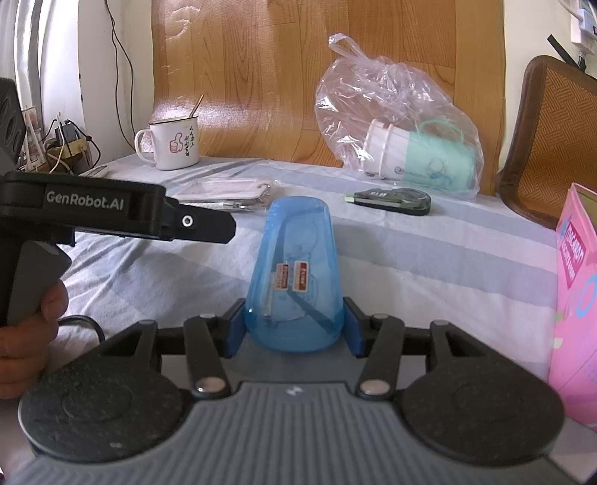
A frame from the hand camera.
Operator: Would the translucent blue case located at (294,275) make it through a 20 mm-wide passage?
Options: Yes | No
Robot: No
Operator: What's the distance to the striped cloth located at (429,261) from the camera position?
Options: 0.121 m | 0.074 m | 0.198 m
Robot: 0.198 m
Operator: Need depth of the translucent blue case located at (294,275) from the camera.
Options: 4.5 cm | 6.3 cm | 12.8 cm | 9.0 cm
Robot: 12.8 cm
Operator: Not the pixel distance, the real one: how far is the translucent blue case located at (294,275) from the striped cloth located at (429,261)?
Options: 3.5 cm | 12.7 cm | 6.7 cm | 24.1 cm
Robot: 12.7 cm
